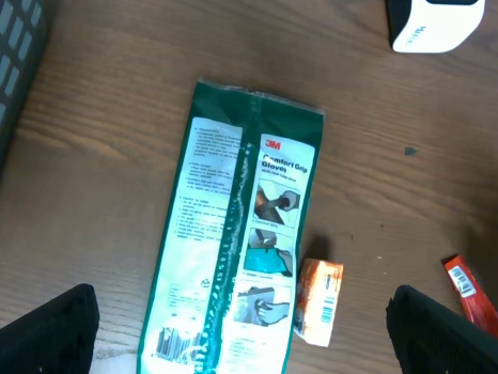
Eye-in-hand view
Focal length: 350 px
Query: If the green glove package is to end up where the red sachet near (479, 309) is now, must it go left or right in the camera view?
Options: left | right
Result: right
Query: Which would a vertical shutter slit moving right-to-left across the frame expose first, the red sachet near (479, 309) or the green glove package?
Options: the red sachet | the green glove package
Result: the red sachet
